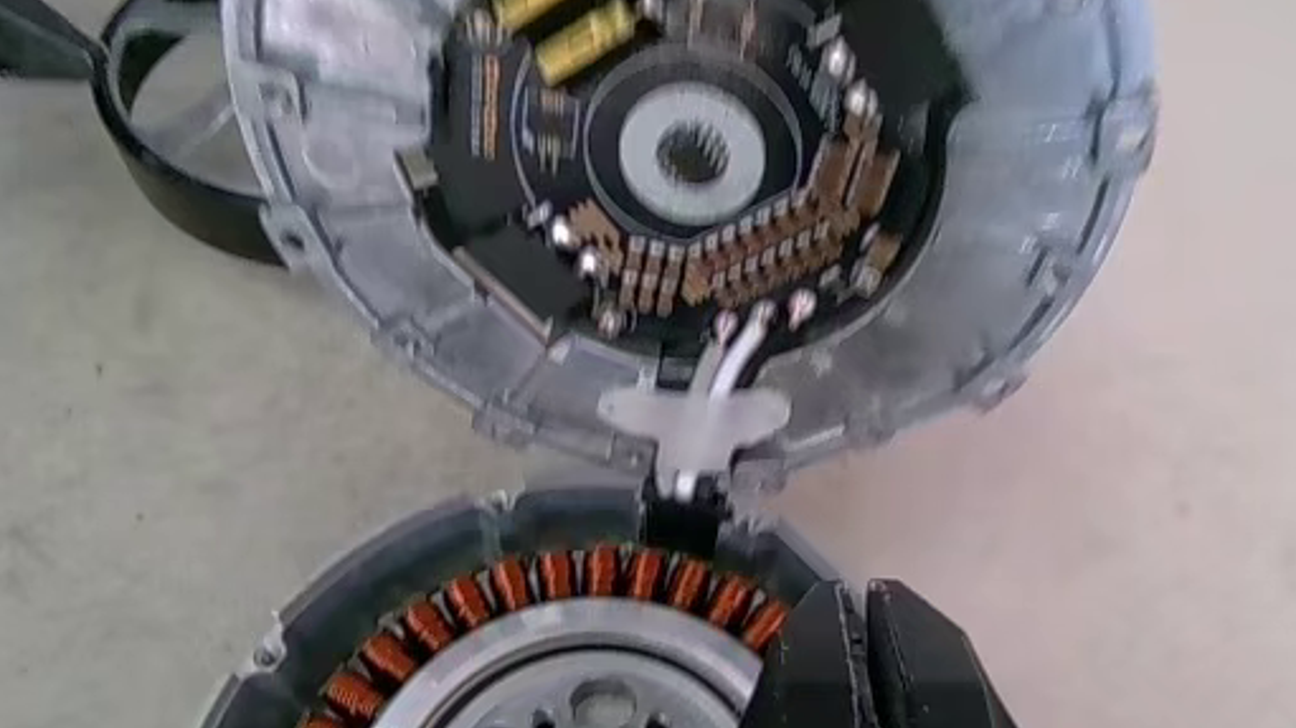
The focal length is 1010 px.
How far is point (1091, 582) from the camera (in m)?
0.162
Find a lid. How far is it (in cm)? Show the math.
Position in the image: (726, 171)
Opposite edges: (262, 178), (1134, 178)
Span in pixels = 1134 - 262 = 872 px
Physical span ≈ 9.0 cm
Depth = focal length * physical span / span in pixels = 1010 * 9.0 / 872 = 10.4 cm
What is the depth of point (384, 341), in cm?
11.7
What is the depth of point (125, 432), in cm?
16.4
